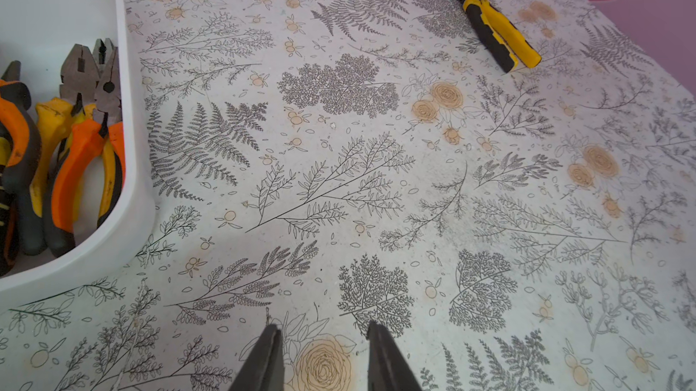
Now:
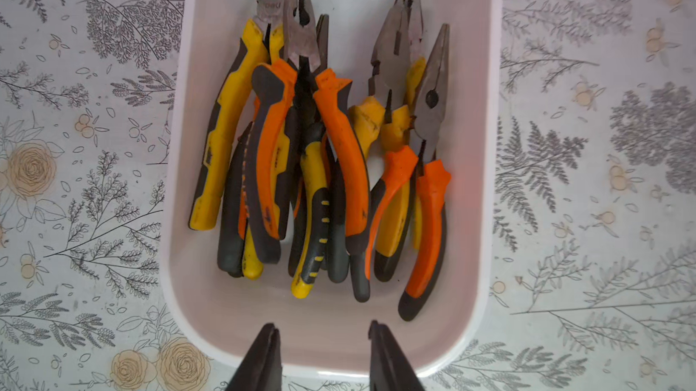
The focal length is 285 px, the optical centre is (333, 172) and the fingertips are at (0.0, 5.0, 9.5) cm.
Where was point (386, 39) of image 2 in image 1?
[69, 63]
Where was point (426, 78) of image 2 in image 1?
[102, 75]
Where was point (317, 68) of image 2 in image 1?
out of view
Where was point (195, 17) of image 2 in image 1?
out of view
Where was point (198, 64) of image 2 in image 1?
out of view
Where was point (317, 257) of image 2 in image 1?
out of view
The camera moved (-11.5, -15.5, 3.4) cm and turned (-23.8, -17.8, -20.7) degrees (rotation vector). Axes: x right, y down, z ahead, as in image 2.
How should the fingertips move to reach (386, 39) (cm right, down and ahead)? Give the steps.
Match in image 1: (69, 63)
Lens distortion: small
Without the rotation = (69, 63) rotated by (23.8, 17.8, 20.7) degrees = (220, -154)
Shift in y = -154 - 39 = -193 px
Pixels from centre = -154 - 172 = -326 px
Depth = (focal length * move down - pixels from centre * move ahead) / shift = (285 * (-15.5) - (-326) * 3.4) / (-193) = (-4417.5 - (-1108.4)) / (-193) = -3309.1 / (-193) = 17.1 cm
Right of the camera ~ 3.2 cm
Down from the camera ~ -7.5 cm
Offset = (right, down, depth) - fingertips = (3.2, -7.5, 17.1) - (0.0, 5.0, 9.5) = (3.2, -12.5, 7.6) cm
Between the fingers? no
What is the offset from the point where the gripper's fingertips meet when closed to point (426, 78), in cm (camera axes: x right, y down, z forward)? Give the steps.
Match in image 1: (102, 75)
Lens distortion: small
Without the rotation = (102, 75) rotated by (23.8, 17.8, 20.7) degrees = (249, -130)
Shift in y = -130 - 78 = -208 px
Pixels from centre = -130 - 172 = -302 px
Depth = (focal length * move down - pixels from centre * move ahead) / shift = (285 * (-15.5) - (-302) * 3.4) / (-208) = (-4417.5 - (-1026.8)) / (-208) = -3390.7 / (-208) = 16.3 cm
Right of the camera ~ 5.4 cm
Down from the camera ~ -5.1 cm
Offset = (right, down, depth) - fingertips = (5.4, -5.1, 16.3) - (0.0, 5.0, 9.5) = (5.4, -10.1, 6.8) cm
Between the fingers? no
